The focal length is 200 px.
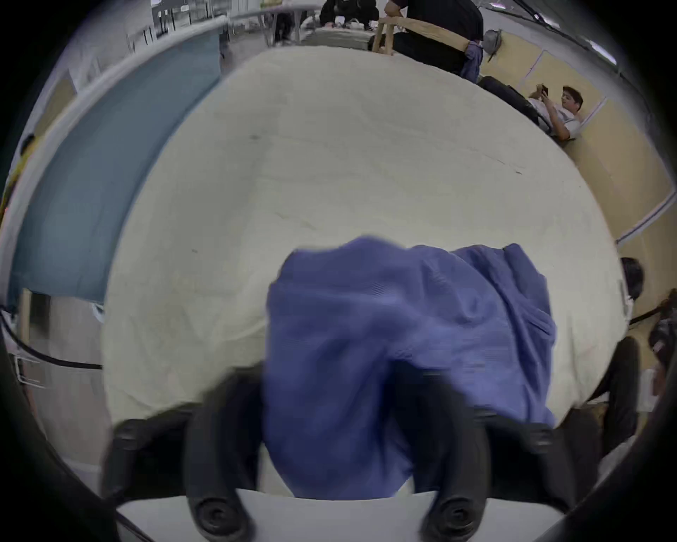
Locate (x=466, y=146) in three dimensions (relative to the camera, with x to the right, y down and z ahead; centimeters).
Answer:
(20.9, -20.6, 24.3)

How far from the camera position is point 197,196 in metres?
0.168

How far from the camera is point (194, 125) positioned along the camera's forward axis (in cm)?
20.8

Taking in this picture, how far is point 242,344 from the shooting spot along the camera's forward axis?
13.0 centimetres

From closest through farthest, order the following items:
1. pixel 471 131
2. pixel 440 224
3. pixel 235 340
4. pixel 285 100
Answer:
pixel 235 340
pixel 440 224
pixel 285 100
pixel 471 131

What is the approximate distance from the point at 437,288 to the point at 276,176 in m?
0.179

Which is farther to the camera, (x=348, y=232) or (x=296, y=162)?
(x=296, y=162)

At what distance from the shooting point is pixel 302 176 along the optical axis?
0.603 ft

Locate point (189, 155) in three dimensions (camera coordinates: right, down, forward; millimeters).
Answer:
(-197, -154, 186)

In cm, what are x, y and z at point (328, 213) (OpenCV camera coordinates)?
(-1.0, -5.2, 17.2)

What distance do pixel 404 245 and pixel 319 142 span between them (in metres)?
0.156

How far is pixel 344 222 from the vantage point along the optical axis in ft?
0.561

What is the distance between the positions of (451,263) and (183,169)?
0.313 metres

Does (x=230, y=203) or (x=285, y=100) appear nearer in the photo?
(x=230, y=203)

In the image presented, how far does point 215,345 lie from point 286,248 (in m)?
0.095

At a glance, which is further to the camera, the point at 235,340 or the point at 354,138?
the point at 354,138

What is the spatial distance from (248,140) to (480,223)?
29.5 centimetres

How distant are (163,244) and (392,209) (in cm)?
22.9

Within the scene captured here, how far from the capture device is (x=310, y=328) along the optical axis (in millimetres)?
98

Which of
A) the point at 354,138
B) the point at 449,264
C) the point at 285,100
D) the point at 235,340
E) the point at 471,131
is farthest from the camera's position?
the point at 471,131

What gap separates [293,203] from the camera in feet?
0.566

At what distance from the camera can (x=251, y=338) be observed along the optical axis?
0.134 metres

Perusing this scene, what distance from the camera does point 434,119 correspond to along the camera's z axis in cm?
26.0
